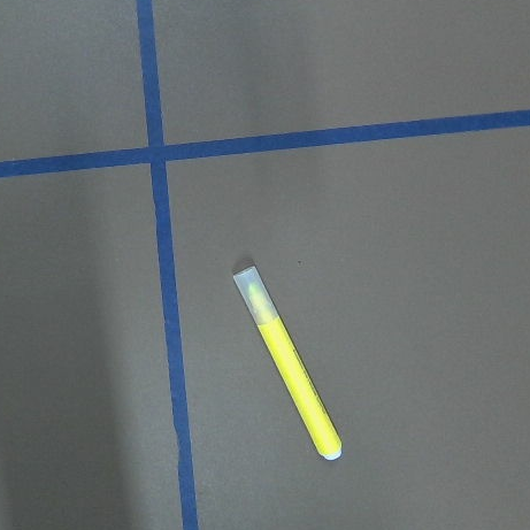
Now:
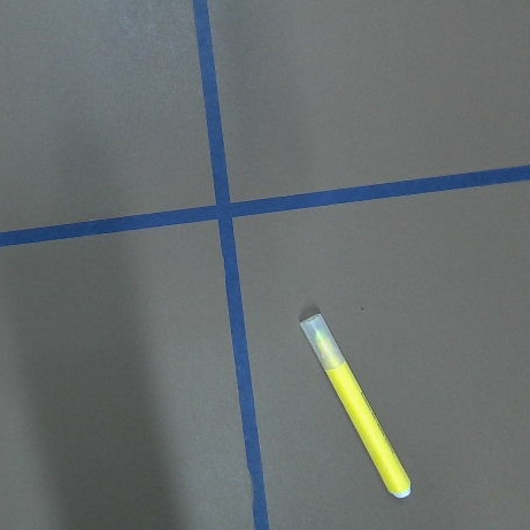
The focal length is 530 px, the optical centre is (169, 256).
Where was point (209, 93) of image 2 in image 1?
[144, 25]
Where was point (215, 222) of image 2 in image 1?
[147, 166]
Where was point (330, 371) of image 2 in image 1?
[263, 327]
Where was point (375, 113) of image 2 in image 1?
[320, 53]
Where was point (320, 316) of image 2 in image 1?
[254, 269]
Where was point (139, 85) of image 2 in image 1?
[69, 14]
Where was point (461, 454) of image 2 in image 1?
[396, 417]
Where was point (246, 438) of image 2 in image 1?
[173, 396]
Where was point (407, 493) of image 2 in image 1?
[337, 455]
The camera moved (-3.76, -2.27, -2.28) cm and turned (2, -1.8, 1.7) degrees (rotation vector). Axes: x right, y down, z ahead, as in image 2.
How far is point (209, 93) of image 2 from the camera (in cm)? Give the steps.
In image 1: (144, 25)
Lens distortion: small
With the camera's turn undone = (144, 25) rotated by (-2, 1.8, -1.7) degrees = (154, 48)
Parallax in x = 154 − 209 = -55 px
Pixels from centre = 154 − 169 = -15 px
Depth = (focal length × move right − pixels from centre × move ahead) / parallax = (530 × (-3.76) − (-15) × (-2.28)) / (-55) = (-1992.8 − 34.2) / (-55) = -2027 / (-55) = 36.9 cm
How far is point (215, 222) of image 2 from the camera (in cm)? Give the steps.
In image 1: (147, 166)
Lens distortion: small
With the camera's turn undone = (147, 166) rotated by (-2, 1.8, -1.7) degrees = (161, 185)
Parallax in x = 161 − 215 = -54 px
Pixels from centre = 161 − 169 = -8 px
Depth = (focal length × move right − pixels from centre × move ahead) / parallax = (530 × (-3.76) − (-8) × (-2.28)) / (-54) = (-1992.8 − 18.24) / (-54) = -2011.04 / (-54) = 37.2 cm
